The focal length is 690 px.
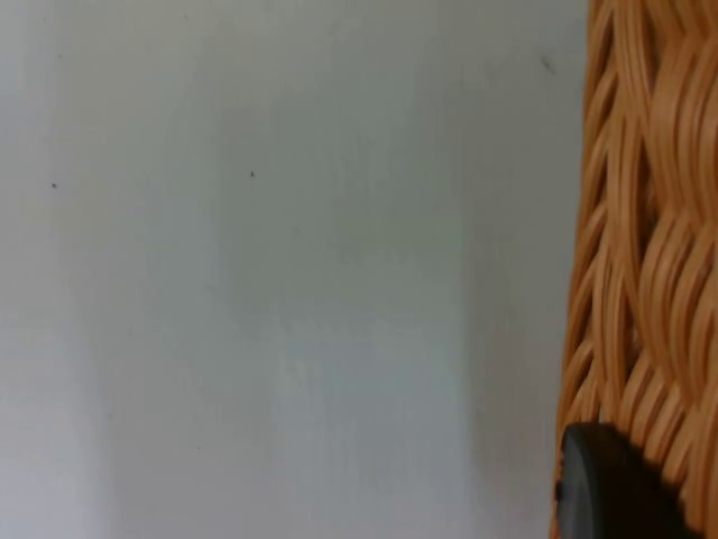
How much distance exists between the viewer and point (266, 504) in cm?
22.2

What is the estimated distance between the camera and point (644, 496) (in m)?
0.115

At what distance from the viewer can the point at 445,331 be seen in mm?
245

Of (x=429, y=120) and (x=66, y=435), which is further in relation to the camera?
(x=429, y=120)

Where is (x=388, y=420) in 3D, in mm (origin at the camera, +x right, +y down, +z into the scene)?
(9, 48, 238)

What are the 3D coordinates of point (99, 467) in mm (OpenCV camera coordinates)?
(-76, 54, 200)

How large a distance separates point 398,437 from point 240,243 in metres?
0.088

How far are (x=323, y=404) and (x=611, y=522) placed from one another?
12.9 centimetres

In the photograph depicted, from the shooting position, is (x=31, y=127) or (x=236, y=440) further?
(x=236, y=440)

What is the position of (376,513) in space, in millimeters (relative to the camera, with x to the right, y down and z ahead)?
(5, 80, 239)

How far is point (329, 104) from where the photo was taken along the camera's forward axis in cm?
22.0

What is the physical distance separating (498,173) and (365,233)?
5.7 cm

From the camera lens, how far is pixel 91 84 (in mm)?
191

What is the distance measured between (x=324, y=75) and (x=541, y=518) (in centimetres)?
18.4

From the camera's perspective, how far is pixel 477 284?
0.248m

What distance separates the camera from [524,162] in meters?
0.253

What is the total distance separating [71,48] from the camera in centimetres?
18.8

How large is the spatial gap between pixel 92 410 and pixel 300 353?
6.3 cm

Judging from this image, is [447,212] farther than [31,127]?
Yes

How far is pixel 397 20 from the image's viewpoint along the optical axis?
0.744 feet
